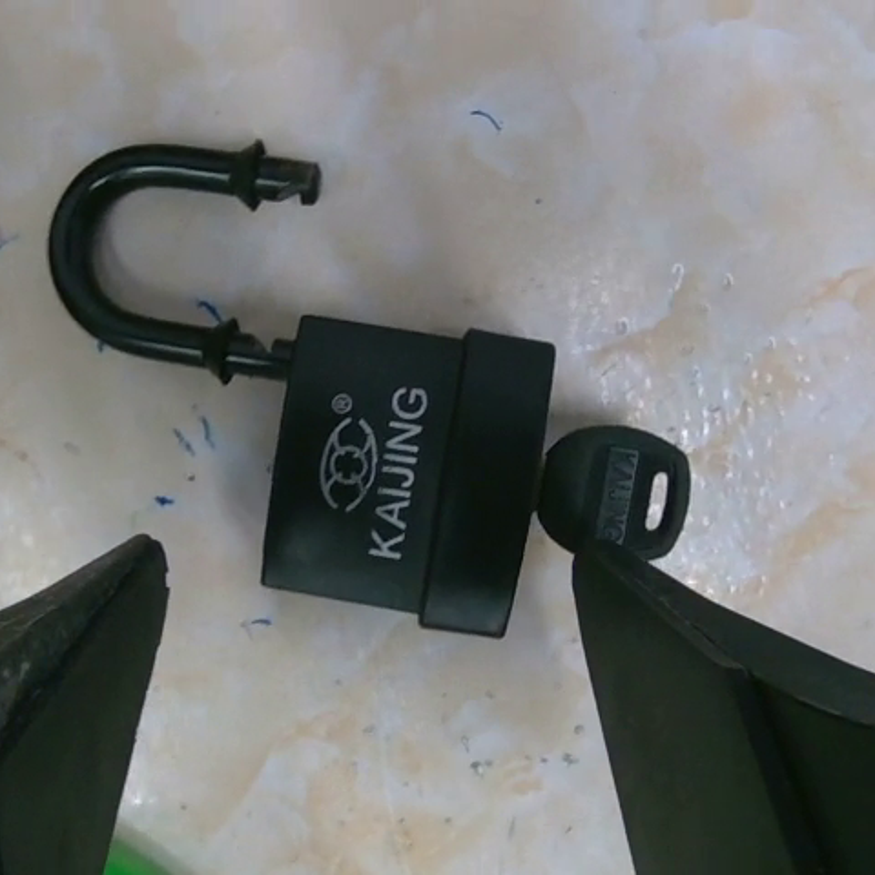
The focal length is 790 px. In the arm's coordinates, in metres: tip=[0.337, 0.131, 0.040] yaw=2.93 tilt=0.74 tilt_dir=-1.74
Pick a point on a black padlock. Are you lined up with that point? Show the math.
Black padlock: pixel (409, 474)
Going straight down, the gripper lands at: (377, 551)
Gap right in the image ≈ 0.006 m
Gap up in the image ≈ 0.016 m
Image right, in the arm's axes = (cos(yaw), sin(yaw)) = (cos(2.93), sin(2.93)) = (-0.978, 0.210)
Image up, in the arm's axes = (-sin(yaw), cos(yaw)) = (-0.210, -0.978)
Move = gap right × image right + gap up × image up = 0.006 × (-0.978, 0.210) + 0.016 × (-0.210, -0.978) = (-0.009, -0.014) m
New position = tip + move = (0.337, 0.131) + (-0.009, -0.014) = (0.328, 0.117) m
Distance to move = √((-0.009)² + (-0.014)²) = 0.017 m
Lined up (within 0.02 m)? 0.017 < 0.02, so yes
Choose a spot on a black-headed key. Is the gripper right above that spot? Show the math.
Black-headed key: pixel (615, 489)
Going straight down, the gripper lands at: (377, 551)
Gap right in the image ≈ 0.045 m
Gap up in the image ≈ 0.012 m
Image right, in the arm's axes = (cos(yaw), sin(yaw)) = (cos(2.93), sin(2.93)) = (-0.978, 0.210)
Image up, in the arm's axes = (-sin(yaw), cos(yaw)) = (-0.210, -0.978)
Move = gap right × image right + gap up × image up = 0.045 × (-0.978, 0.210) + 0.012 × (-0.210, -0.978) = (-0.047, -0.002) m
New position = tip + move = (0.337, 0.131) + (-0.047, -0.002) = (0.290, 0.129) m
Distance to move = √((-0.047)² + (-0.002)²) = 0.047 m
Lined up (within 0.02 m)? 0.047 ≥ 0.02, so no
